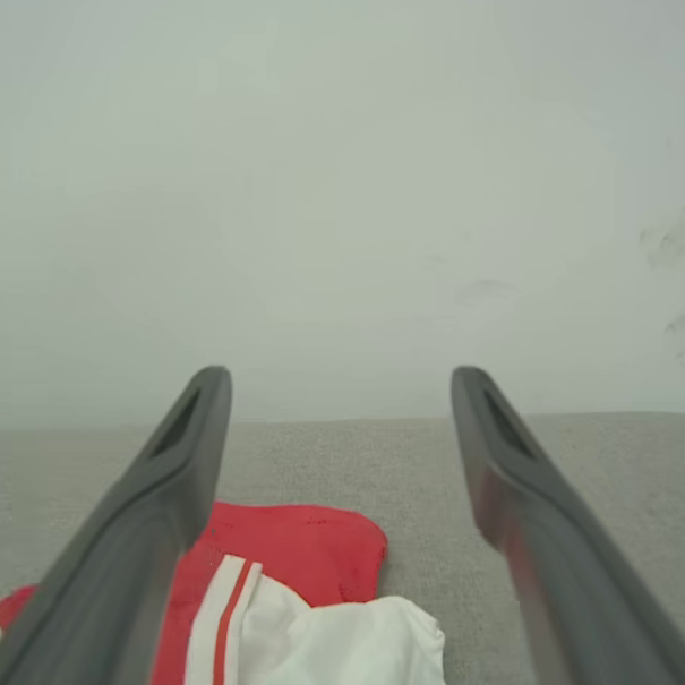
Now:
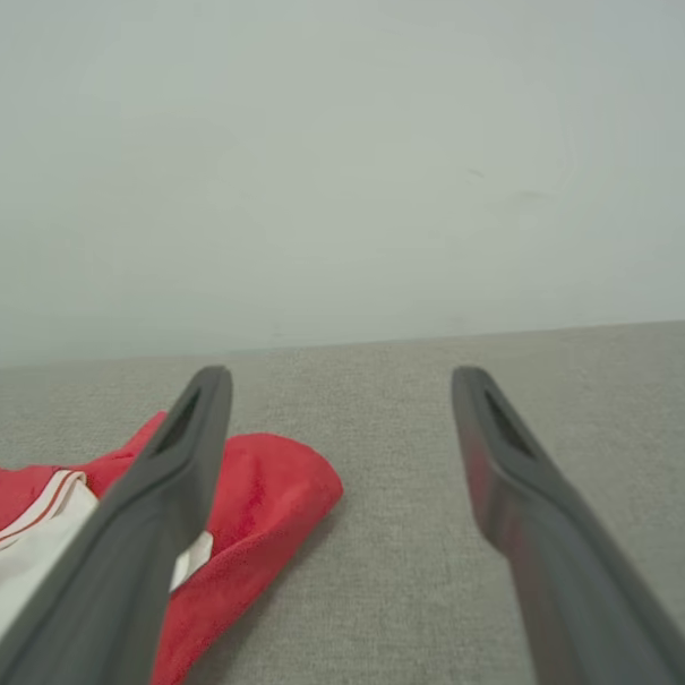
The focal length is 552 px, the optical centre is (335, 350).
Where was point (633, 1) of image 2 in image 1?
[586, 119]
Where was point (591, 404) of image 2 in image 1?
hidden
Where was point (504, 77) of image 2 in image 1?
[469, 178]
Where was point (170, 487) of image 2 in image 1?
on the gripper
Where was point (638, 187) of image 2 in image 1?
[591, 282]
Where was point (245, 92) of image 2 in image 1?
[228, 177]
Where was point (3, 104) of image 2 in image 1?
out of view
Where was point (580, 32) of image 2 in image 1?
[538, 142]
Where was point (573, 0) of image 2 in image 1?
[532, 115]
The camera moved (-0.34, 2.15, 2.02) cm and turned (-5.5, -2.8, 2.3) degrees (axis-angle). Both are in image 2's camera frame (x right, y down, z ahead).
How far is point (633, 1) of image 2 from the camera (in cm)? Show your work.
Match in image 1: (586, 119)
Lens distortion: too large to triangulate
Depth ≈ 46.0 cm
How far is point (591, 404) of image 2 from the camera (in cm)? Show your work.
Match in image 1: hidden, so can't triangulate
Depth ≈ 33.2 cm
